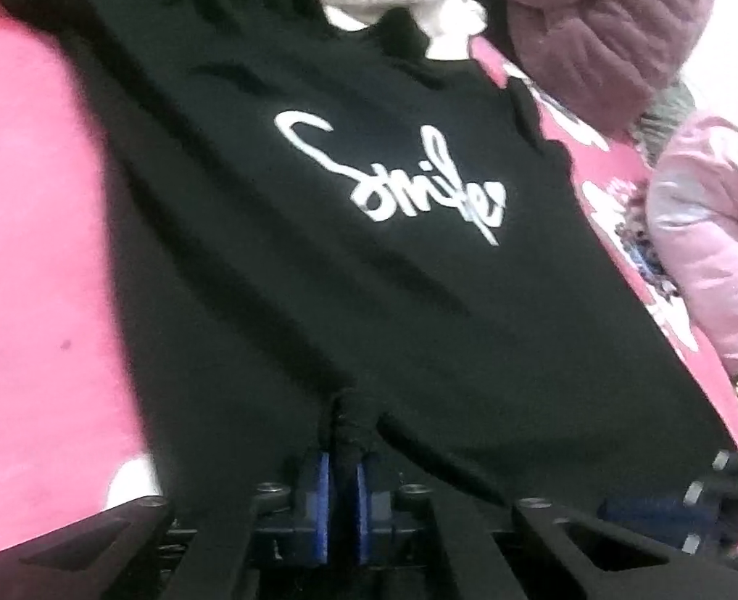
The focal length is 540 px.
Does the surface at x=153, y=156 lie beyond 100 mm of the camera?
yes

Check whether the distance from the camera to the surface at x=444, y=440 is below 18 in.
yes

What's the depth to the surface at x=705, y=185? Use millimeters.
520 mm

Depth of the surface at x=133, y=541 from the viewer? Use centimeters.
7.5 cm

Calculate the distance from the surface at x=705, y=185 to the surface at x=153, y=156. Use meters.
0.566 m

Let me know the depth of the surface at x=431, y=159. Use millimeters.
350 mm

